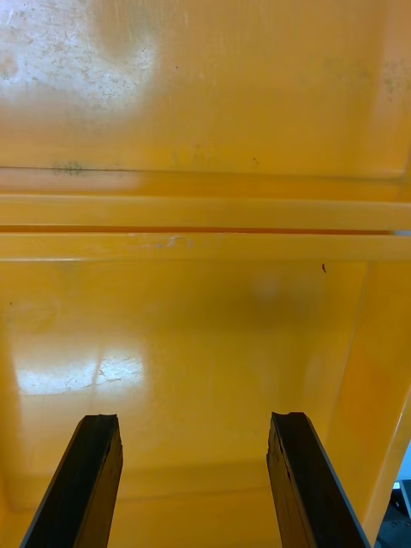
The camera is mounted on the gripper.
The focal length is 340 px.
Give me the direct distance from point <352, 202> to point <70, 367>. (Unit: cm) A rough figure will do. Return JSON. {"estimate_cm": 23}
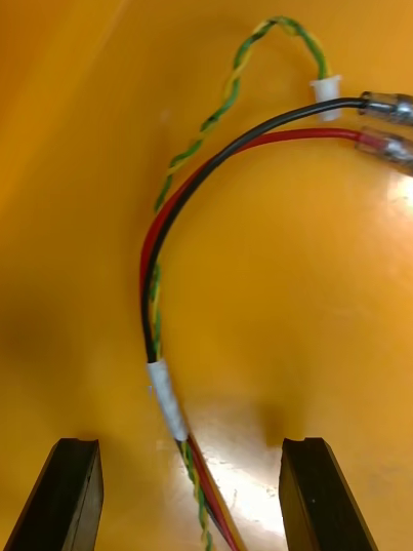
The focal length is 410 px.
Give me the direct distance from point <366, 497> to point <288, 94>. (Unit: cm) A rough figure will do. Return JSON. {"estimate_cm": 11}
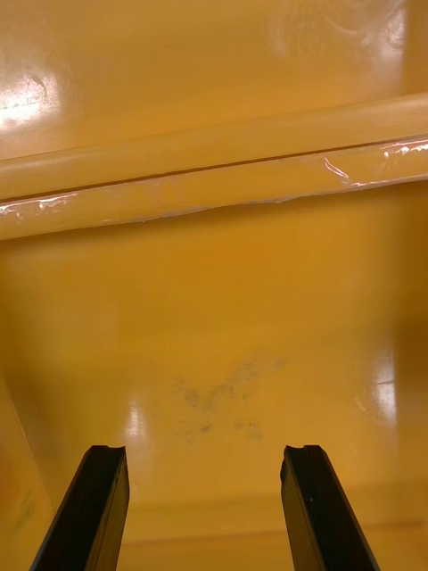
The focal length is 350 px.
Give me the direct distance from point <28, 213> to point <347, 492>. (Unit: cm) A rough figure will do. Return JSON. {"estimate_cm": 29}
